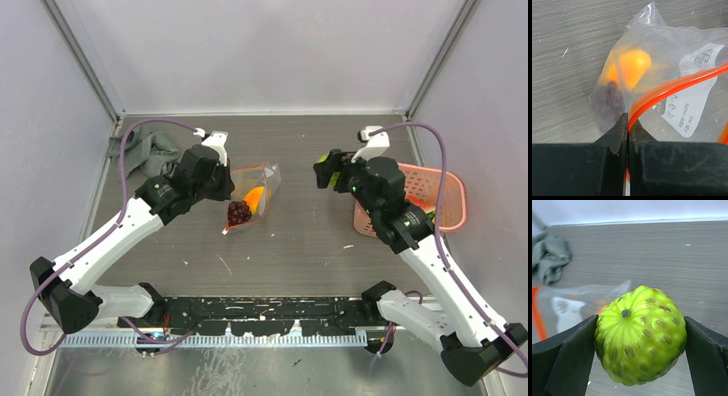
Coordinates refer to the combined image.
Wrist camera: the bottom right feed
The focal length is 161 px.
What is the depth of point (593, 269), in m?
0.602
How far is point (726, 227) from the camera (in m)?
0.518
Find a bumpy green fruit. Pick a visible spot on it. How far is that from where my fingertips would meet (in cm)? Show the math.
Where the fingertips would meet: pixel (640, 319), depth: about 14.9 cm
Bumpy green fruit: pixel (640, 334), depth: about 10.5 cm
Forward = object depth - fingertip depth = 10.5 - 14.9 = -4.4 cm
Right of the fingertips: about 0.1 cm
Down from the fingertips: about 0.5 cm
Distance = sqrt(forward^2 + right^2 + down^2) = sqrt((-4.4)^2 + 0.1^2 + 0.5^2) = 4.4 cm
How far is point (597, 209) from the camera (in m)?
0.663
